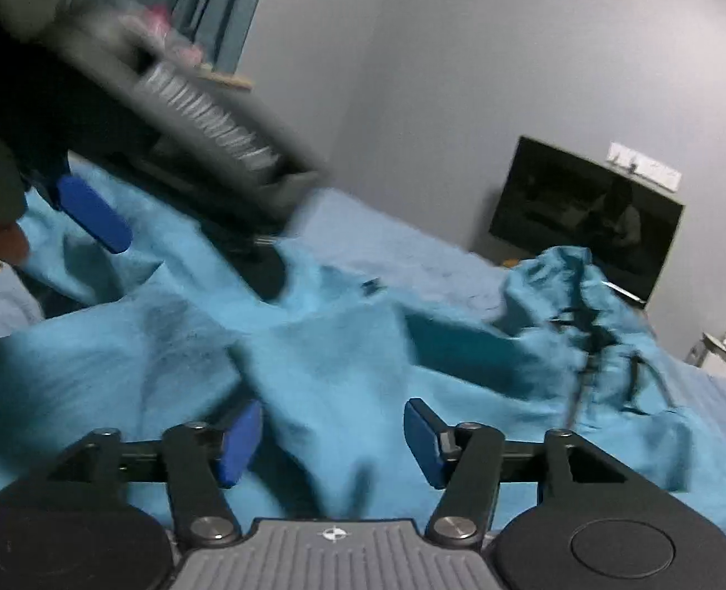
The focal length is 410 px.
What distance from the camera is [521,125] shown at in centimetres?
203.3

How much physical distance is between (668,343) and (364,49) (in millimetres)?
2523

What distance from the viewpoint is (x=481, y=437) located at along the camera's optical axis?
0.092 meters

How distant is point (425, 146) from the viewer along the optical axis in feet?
7.722

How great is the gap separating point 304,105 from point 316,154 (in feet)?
1.159

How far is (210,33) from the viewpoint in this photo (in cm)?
188.5

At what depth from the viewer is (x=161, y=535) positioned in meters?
0.050

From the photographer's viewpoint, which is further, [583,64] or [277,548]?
[583,64]

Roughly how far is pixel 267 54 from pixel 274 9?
0.280 meters

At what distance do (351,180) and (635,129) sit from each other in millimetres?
1739

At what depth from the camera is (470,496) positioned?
0.219 feet

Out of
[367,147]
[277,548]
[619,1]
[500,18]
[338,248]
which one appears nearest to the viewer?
[277,548]

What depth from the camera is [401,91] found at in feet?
7.913

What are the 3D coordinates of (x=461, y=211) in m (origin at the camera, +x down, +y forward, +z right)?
(-0.454, 2.265, 0.545)

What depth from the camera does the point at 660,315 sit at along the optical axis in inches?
66.21

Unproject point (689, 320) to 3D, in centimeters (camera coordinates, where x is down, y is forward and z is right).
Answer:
(10.9, 159.3, 157.9)

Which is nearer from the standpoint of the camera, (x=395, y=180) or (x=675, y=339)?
(x=675, y=339)

